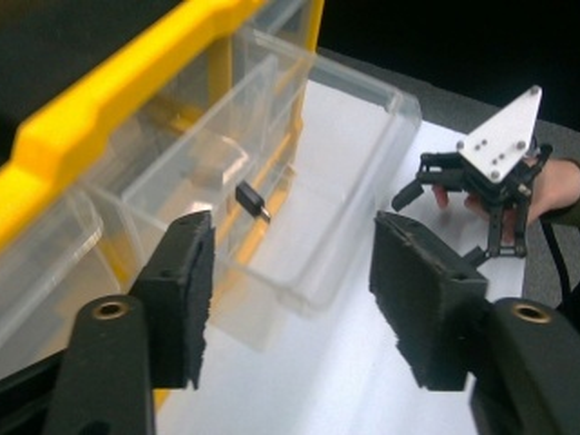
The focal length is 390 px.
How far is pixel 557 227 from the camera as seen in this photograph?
137.1 centimetres

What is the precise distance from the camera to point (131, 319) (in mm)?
61

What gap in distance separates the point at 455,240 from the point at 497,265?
2.15 inches

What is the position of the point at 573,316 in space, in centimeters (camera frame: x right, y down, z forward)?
(42.6, 14.9, 62.5)

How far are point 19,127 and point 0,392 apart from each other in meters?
0.096

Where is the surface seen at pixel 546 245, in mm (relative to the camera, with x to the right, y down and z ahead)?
(812, 89, 1312)

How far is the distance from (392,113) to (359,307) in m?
0.294

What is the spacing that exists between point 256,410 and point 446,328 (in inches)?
13.47

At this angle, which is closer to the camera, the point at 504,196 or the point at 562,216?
the point at 504,196

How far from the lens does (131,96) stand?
145 mm

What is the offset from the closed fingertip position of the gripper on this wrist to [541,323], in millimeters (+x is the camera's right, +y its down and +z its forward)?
(39, 9, -49)

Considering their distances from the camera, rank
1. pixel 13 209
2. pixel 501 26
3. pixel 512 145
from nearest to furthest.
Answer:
pixel 13 209 < pixel 512 145 < pixel 501 26

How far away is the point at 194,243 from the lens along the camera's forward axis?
0.085m

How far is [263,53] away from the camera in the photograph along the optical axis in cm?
20.3

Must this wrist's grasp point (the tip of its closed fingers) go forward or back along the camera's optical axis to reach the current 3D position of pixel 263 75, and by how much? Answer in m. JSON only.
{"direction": "forward", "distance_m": 0.082}

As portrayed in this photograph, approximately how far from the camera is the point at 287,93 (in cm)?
22.2

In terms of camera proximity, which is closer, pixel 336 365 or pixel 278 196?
pixel 336 365

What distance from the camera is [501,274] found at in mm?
487

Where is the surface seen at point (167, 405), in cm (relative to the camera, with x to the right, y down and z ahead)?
(-11.5, 17.7, 36.1)

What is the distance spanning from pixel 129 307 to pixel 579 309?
71.7 centimetres

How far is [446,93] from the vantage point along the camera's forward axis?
1533 millimetres

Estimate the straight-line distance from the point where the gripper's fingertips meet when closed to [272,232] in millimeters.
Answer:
372

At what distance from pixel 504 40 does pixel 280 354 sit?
1364 millimetres

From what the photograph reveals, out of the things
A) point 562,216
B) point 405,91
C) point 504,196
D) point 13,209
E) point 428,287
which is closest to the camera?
point 428,287

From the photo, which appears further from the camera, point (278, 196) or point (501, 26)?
point (501, 26)

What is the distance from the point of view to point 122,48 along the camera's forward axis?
148 millimetres

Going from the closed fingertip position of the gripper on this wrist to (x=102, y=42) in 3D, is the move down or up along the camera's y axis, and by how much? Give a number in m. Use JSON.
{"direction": "up", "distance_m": 0.075}
